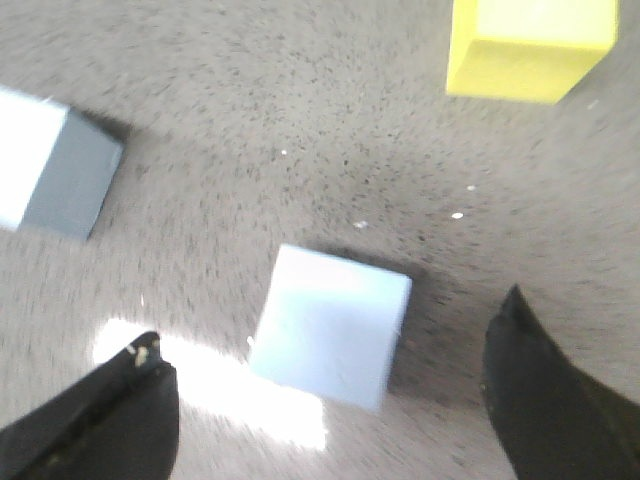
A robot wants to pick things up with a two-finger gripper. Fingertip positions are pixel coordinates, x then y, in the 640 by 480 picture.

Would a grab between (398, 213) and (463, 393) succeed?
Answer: No

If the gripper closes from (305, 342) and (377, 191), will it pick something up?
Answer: No

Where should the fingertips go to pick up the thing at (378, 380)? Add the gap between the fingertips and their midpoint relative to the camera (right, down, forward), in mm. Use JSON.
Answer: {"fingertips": [[250, 300], [410, 345]], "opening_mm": 79, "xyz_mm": [6, 45, 237]}

